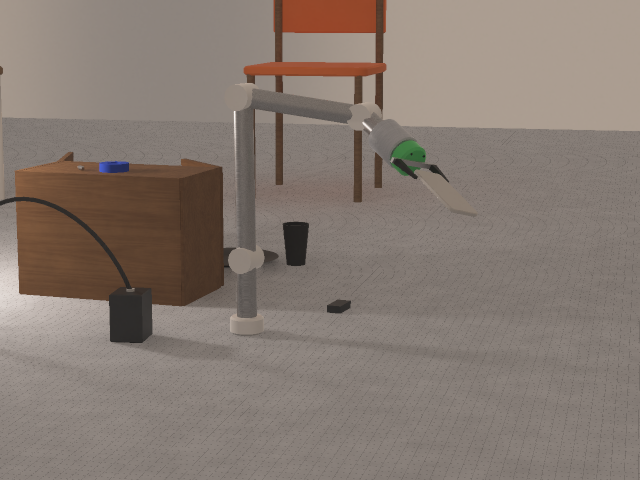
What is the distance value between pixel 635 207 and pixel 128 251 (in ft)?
6.931

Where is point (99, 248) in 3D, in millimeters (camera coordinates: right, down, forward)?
(-504, 19, 3113)

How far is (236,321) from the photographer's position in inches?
110.08

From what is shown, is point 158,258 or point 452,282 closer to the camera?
point 158,258

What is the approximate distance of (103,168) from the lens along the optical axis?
3124 millimetres

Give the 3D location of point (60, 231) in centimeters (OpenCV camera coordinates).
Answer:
(-59.8, -2.0, 313.8)

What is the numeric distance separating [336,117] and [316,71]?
193.0 centimetres

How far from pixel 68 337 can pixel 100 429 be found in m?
0.632

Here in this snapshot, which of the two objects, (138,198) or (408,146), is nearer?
(408,146)

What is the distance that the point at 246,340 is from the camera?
276.2 cm

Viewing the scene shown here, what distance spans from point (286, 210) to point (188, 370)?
78.79 inches

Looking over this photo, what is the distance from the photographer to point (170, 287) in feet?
10.082

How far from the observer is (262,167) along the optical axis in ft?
18.660

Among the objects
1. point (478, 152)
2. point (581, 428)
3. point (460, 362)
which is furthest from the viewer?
point (478, 152)

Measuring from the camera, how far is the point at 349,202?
4686mm

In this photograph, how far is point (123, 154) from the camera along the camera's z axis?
6.173 metres

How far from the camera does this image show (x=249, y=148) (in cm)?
275.0

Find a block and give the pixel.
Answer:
[338, 306]
